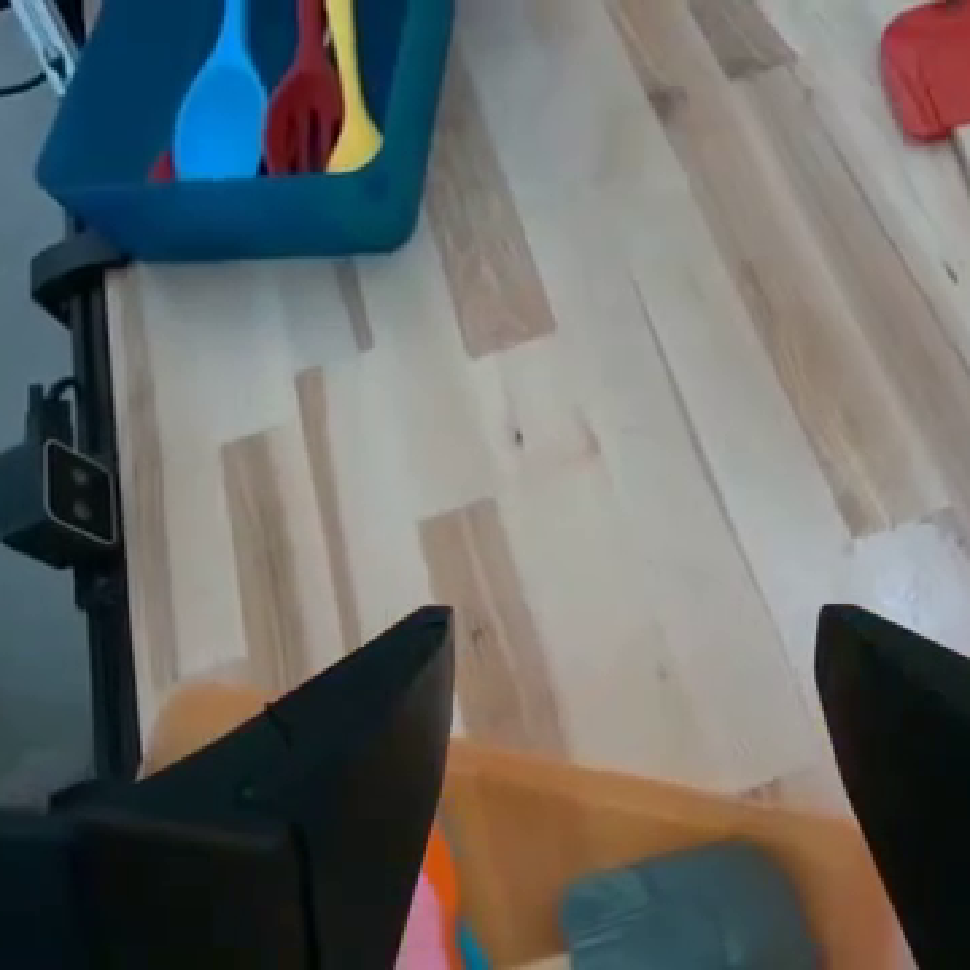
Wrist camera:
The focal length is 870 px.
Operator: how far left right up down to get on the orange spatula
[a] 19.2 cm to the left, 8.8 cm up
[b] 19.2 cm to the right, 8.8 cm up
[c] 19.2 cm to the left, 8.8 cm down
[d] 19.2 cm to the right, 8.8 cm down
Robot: [b]
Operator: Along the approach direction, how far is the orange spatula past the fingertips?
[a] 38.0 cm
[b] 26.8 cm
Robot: [a]
